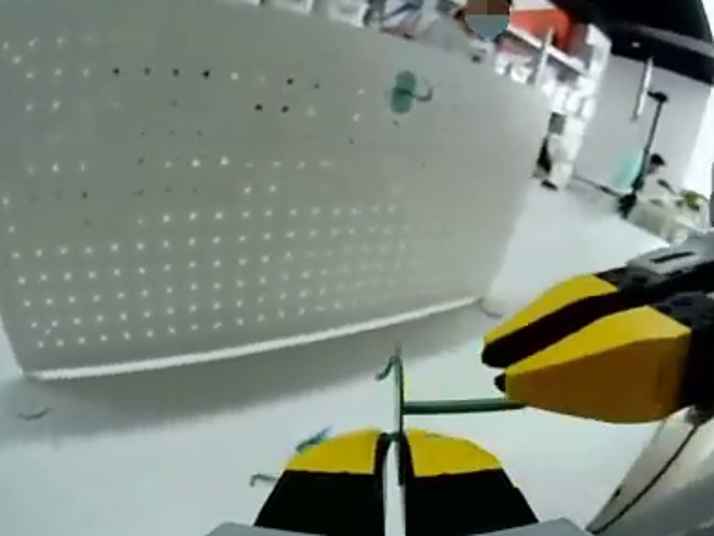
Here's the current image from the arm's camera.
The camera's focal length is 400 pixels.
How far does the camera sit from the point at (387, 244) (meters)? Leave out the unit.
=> 0.487
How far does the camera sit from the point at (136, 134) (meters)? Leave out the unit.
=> 0.273
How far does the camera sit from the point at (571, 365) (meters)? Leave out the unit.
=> 0.078
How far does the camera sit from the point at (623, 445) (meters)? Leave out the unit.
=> 0.392
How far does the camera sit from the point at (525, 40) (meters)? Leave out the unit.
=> 3.009
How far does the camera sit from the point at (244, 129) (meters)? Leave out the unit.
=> 0.322
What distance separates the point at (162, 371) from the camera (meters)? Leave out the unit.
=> 0.393
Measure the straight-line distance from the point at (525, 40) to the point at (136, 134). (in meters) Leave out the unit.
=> 3.818
